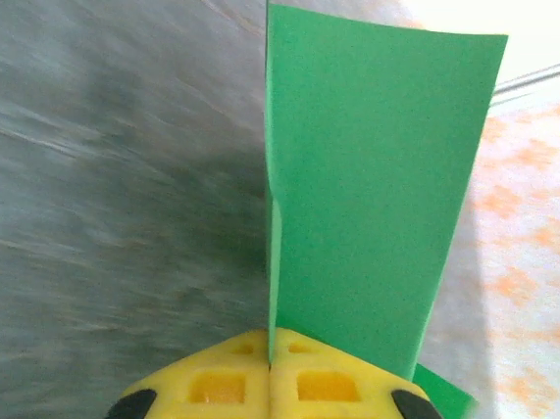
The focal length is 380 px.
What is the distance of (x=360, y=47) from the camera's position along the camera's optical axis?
11.0 centimetres

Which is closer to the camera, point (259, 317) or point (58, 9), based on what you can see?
point (58, 9)

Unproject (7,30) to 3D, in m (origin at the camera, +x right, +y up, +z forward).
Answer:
(-0.075, 0.049, 0.102)

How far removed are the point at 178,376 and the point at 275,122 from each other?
71mm

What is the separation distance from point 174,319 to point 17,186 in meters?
0.063

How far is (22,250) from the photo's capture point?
9.7 centimetres

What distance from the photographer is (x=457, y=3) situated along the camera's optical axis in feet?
1.803

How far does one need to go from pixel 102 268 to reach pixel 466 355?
16.73 inches

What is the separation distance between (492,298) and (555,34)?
419mm

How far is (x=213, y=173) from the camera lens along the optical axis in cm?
15.7

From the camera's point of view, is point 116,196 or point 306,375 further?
point 116,196

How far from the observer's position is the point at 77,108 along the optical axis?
115mm

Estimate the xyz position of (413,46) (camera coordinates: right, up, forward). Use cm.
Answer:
(3.8, 4.7, 10.9)

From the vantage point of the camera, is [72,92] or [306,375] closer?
[306,375]

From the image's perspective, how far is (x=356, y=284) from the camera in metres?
0.104

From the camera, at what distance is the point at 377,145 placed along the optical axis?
0.107m

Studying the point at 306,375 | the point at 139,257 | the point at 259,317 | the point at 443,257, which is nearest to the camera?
the point at 306,375

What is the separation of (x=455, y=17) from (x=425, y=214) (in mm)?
590

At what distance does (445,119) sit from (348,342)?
0.067 metres

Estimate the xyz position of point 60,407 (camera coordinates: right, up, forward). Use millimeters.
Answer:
(-57, -52, 98)

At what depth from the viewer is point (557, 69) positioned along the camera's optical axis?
2.100 feet

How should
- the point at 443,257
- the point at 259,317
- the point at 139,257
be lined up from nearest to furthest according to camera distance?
the point at 443,257, the point at 139,257, the point at 259,317

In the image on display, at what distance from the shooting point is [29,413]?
0.093 metres
